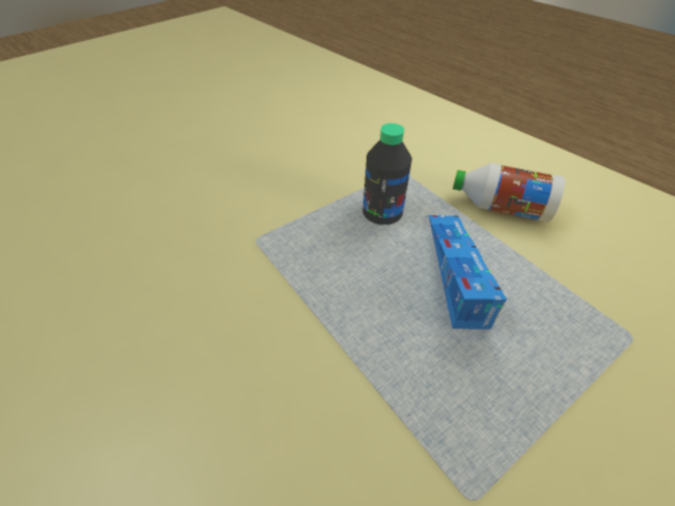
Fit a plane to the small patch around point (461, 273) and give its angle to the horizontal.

17°

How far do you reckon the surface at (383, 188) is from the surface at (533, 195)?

21 centimeters

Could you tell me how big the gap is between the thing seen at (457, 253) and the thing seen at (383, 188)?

4 centimeters

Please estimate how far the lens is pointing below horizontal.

47°

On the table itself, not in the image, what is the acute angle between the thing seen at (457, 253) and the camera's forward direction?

0°

